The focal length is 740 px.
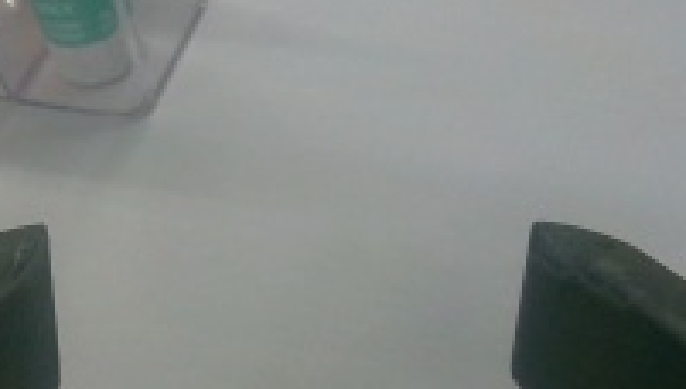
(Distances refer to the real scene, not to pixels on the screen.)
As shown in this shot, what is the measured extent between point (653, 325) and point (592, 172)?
0.124 metres

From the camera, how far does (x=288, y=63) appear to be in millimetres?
225

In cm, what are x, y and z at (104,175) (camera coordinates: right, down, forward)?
(-6.5, -0.5, 19.8)

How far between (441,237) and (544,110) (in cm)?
5.1

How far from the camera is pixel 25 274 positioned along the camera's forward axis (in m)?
0.082

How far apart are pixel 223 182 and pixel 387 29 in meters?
0.073

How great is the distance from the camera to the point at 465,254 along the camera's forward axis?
0.597 feet

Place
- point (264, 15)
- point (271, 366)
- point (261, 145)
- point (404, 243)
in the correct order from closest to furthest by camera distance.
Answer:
1. point (271, 366)
2. point (404, 243)
3. point (261, 145)
4. point (264, 15)

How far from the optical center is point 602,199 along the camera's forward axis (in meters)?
0.192

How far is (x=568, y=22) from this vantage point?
0.233 metres

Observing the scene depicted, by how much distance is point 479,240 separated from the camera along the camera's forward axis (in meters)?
0.185

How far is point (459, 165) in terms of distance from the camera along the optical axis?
0.654 feet

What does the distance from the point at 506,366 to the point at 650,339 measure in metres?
0.088

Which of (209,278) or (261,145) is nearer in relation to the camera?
(209,278)

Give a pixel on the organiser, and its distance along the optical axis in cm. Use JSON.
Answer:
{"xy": [151, 32], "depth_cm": 22.0}

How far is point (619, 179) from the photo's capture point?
19.6 cm

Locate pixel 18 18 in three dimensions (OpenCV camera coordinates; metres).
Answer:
(-0.085, -0.046, 0.190)

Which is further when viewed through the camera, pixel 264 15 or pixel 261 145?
pixel 264 15
